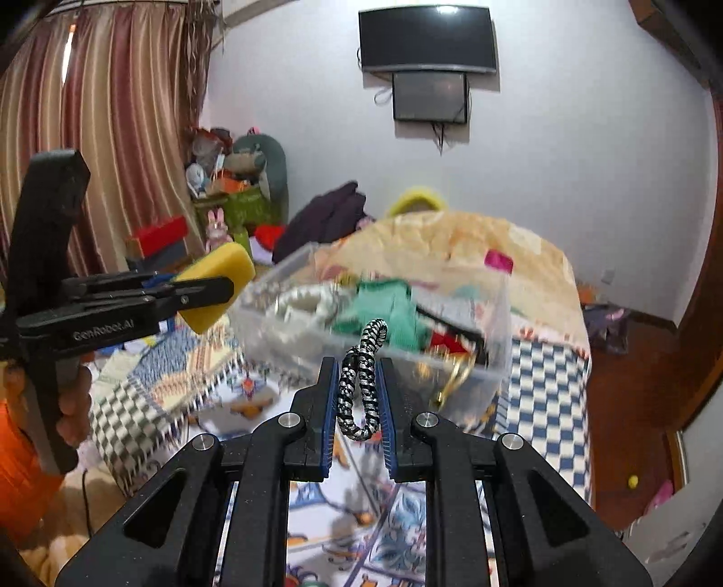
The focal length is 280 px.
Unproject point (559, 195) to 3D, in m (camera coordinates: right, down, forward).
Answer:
(1.127, -0.569, 1.145)

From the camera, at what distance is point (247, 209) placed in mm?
1567

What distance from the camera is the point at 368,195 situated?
163.0cm

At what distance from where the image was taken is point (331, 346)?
219 mm

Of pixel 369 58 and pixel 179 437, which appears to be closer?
pixel 179 437

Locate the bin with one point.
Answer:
(493,357)

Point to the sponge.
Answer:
(236,263)

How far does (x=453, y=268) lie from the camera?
27.10 inches

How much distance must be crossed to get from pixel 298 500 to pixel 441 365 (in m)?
0.145

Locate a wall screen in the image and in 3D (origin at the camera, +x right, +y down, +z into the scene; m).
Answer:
(427, 63), at (0.379, -1.200, 1.009)

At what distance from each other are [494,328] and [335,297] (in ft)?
0.565

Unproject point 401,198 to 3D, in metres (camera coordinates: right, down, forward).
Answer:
(0.283, -0.585, 1.543)

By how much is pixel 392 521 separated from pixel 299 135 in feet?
6.254

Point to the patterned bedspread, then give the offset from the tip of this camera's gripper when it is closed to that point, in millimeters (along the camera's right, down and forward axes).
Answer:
[398, 519], offset (30, 117, 18)

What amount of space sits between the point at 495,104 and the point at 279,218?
157.4 cm

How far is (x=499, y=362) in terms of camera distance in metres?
0.192

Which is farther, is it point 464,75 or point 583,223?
point 583,223

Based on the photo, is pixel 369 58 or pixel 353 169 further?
pixel 353 169

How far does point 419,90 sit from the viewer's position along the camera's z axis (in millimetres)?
1114

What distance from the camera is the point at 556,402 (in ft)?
0.684

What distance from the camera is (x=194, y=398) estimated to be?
25.1 centimetres
